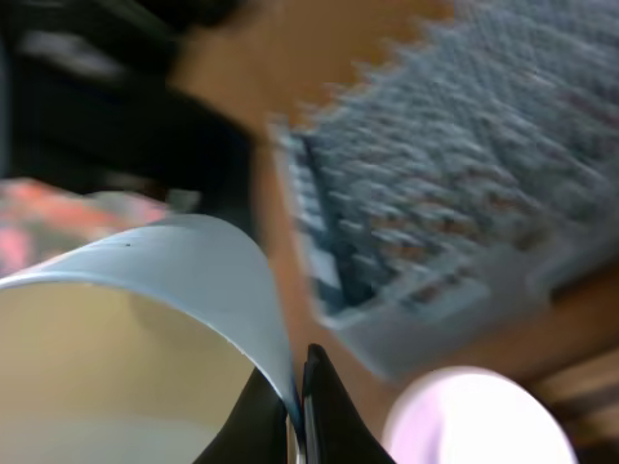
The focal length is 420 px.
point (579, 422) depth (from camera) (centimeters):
30.7
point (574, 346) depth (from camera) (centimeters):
33.9
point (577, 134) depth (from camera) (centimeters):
44.3
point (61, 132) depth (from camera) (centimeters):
18.4
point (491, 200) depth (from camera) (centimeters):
46.0
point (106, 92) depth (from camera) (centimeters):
18.5
